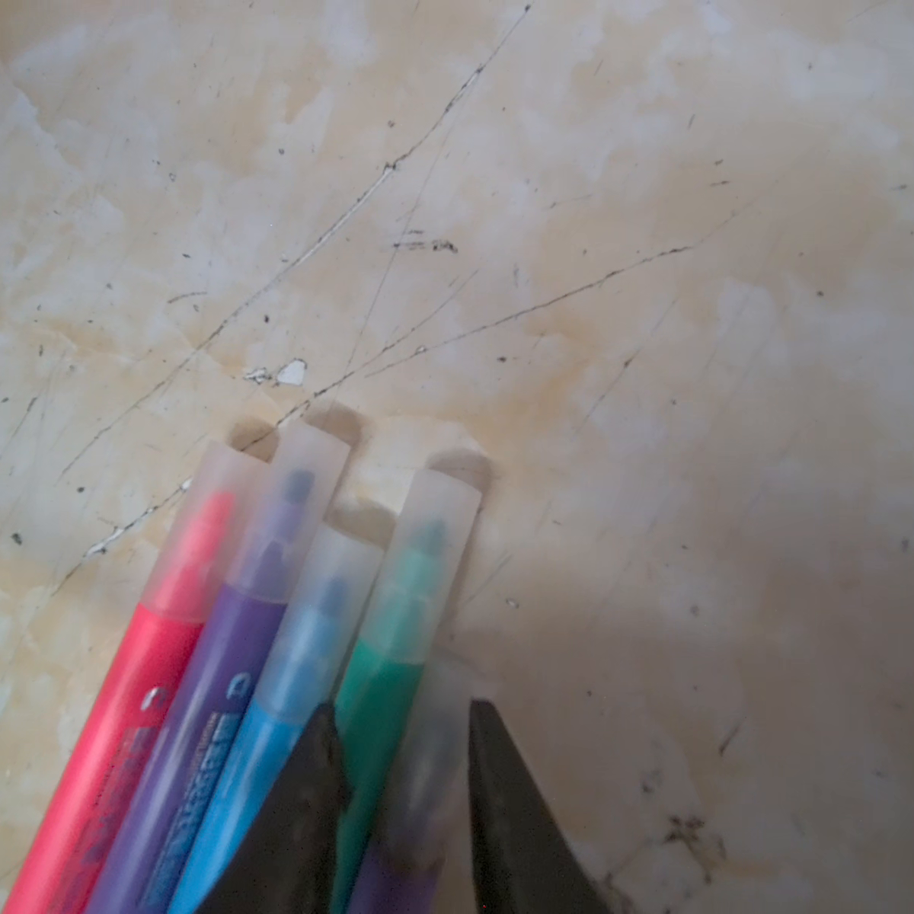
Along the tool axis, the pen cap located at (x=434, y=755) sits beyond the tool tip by 0.6 centimeters.
